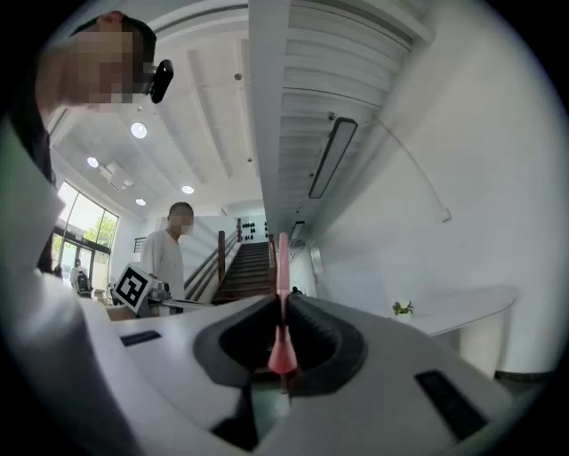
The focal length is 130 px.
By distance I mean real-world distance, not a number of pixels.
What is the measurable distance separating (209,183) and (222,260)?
4.320 meters

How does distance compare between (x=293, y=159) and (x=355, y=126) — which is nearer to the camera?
(x=355, y=126)

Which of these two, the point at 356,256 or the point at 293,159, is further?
the point at 356,256

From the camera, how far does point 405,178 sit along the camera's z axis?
1004mm

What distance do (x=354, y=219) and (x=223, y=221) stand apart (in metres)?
3.879

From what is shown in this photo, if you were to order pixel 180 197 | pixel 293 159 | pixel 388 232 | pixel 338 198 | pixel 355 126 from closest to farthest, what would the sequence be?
pixel 355 126 < pixel 388 232 < pixel 293 159 < pixel 338 198 < pixel 180 197

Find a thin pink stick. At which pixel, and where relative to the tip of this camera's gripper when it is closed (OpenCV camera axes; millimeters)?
(282, 268), offset (4, -19, 4)

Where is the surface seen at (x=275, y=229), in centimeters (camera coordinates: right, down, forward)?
(-27.5, 1.4, 357.9)

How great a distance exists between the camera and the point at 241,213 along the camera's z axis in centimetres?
711.4

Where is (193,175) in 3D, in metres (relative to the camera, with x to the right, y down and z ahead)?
(-4.229, -2.435, 5.215)

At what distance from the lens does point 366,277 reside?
1778 mm

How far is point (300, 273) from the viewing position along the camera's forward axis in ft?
19.334

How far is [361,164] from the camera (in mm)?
1628

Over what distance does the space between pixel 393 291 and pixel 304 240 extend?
159.34 inches

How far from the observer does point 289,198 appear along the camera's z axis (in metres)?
2.635

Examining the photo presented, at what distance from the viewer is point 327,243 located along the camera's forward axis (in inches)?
125.60

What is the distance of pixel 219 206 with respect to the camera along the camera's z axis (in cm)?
647.2

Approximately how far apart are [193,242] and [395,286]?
3170 mm
